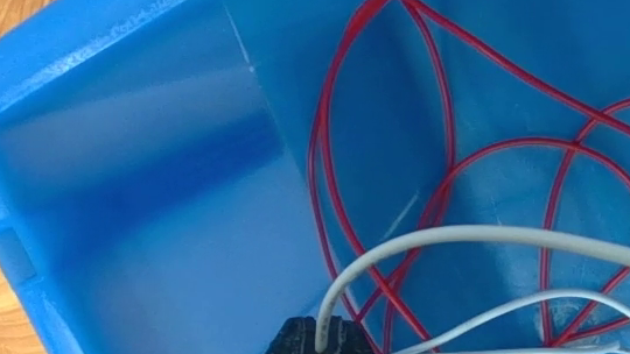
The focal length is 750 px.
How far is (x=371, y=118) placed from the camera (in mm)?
222

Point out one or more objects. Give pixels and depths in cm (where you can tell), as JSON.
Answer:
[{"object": "bin", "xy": [107, 181], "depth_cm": 16.9}, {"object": "thin white cable", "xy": [578, 295]}]

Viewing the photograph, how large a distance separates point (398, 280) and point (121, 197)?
3.82 inches

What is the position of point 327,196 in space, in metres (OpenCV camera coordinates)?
(0.004, 0.006, 0.227)

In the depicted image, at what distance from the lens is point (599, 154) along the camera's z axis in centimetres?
20.5

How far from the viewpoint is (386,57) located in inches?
8.63

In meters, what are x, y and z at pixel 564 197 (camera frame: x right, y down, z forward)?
(0.070, 0.006, 0.212)

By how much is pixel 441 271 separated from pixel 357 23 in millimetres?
78

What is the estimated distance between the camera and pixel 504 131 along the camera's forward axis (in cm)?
21.5

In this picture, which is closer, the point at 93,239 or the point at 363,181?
the point at 93,239

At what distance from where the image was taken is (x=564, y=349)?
218 mm

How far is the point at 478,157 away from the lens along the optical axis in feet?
0.71

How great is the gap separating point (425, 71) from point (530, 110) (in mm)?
31

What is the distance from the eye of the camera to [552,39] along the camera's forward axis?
203 millimetres

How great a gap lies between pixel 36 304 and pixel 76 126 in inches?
1.51

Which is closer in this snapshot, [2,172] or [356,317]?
[2,172]

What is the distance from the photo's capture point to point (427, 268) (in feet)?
0.76
